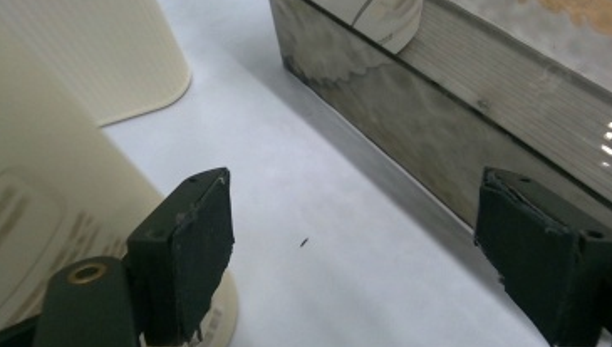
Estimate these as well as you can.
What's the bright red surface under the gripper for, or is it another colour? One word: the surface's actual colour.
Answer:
White
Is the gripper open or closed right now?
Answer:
The gripper is open, with a wide gap between its jaws.
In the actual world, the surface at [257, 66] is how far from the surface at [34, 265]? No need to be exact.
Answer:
23 cm.
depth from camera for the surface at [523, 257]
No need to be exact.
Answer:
8 cm.
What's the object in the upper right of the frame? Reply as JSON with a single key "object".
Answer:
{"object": "translucent grey tray with a ribbed bottom"}
